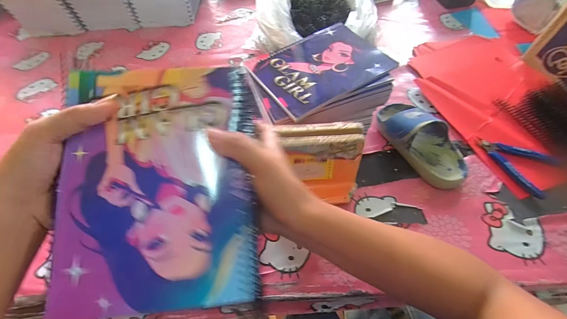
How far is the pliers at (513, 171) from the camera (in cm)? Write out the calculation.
Opposite edges: (479, 140), (544, 197)
Physical size across the line of sight ≈ 14.1 cm
Size in pixels = sqrt((544 - 479)^2 + (197 - 140)^2) = 86 px
Focal length ≈ 260 px
Distance = focal length * physical size / size in pixels = 260 * 14.1 / 86 = 42.6 cm
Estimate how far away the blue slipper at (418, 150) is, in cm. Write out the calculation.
Opposite edges: (387, 104), (462, 184)
Physical size across the line of sight ≈ 18.0 cm
Size in pixels = sqrt((462 - 387)^2 + (184 - 104)^2) = 110 px
Distance = focal length * physical size / size in pixels = 260 * 18.0 / 110 = 42.5 cm
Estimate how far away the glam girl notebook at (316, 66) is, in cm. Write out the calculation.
Opposite edges: (275, 119), (391, 57)
Physical size across the line of sight ≈ 21.1 cm
Size in pixels = sqrt((391 - 275)^2 + (119 - 57)^2) = 132 px
Distance = focal length * physical size / size in pixels = 260 * 21.1 / 132 = 41.6 cm
